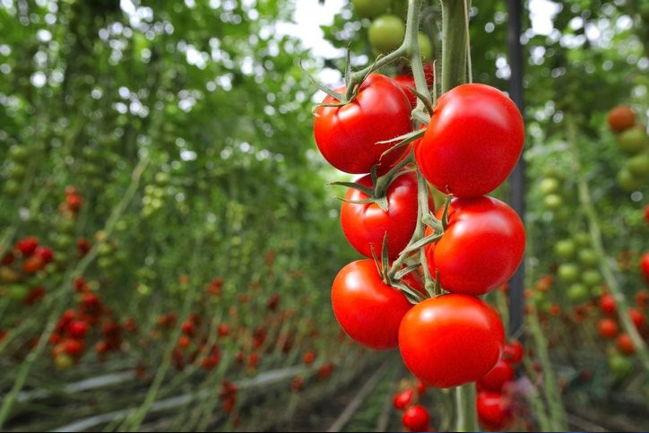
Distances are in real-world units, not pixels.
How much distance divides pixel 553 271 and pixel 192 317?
78.9 inches

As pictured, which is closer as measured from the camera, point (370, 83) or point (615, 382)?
point (370, 83)

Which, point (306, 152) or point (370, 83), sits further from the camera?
point (306, 152)

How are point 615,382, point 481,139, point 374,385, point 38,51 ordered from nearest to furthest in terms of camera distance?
point 481,139 → point 38,51 → point 615,382 → point 374,385

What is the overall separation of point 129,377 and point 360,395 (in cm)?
159

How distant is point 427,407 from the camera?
2787 mm

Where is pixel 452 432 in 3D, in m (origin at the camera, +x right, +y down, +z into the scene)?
(0.19, 0.31, 0.65)

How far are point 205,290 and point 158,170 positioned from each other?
40.1 inches

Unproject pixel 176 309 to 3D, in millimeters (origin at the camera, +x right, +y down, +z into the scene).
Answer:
(-1060, 666, 3176)

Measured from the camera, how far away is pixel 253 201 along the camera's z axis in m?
2.51

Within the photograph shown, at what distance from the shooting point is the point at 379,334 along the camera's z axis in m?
0.39

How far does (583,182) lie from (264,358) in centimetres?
276

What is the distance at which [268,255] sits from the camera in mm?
2977

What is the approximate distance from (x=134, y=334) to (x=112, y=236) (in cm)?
82

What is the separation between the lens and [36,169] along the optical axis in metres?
1.39

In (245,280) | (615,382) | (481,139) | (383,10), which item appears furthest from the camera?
(245,280)

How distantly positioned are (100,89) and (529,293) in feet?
6.29

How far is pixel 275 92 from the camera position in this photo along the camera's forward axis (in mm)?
2076

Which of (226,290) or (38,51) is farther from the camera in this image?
(226,290)

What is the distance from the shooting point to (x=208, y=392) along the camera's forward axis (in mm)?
1966

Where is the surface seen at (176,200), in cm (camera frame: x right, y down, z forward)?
(-80, -9, 240)

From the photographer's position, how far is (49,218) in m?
2.22

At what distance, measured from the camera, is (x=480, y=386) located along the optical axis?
0.68 m
